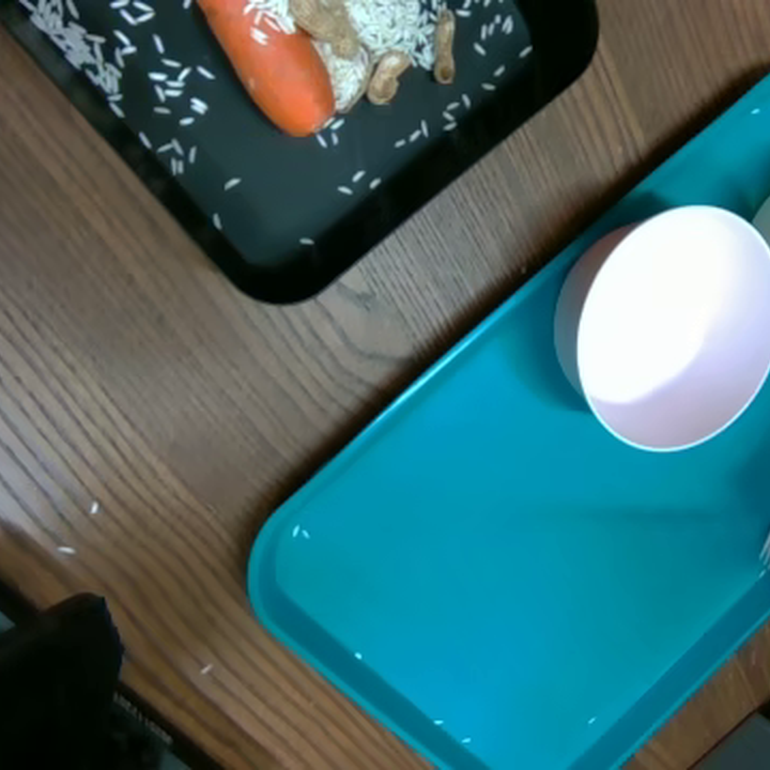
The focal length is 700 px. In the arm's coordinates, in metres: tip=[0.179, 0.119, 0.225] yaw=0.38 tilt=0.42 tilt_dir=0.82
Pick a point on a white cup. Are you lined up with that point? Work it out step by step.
White cup: pixel (668, 309)
Spot straight below the gripper: (247, 323)
Offset right in the picture ≈ 0.213 m
Offset up in the picture ≈ -0.002 m
Picture right, in the arm's axes = (cos(yaw), sin(yaw)) = (cos(0.38), sin(0.38)) = (0.929, 0.371)
Picture up, in the arm's axes = (-sin(yaw), cos(yaw)) = (-0.371, 0.929)
Move = offset right · picture right + offset up · picture up = 0.213 · (0.929, 0.371) + (-0.002) · (-0.371, 0.929) = (0.199, 0.077) m
Goal = tip + move = (0.179, 0.119) + (0.199, 0.077) = (0.378, 0.196) m
Length of the move = √(0.199² + 0.077²) = 0.213 m
Lined up (within 0.02 m)? 0.213 ≥ 0.02, so no
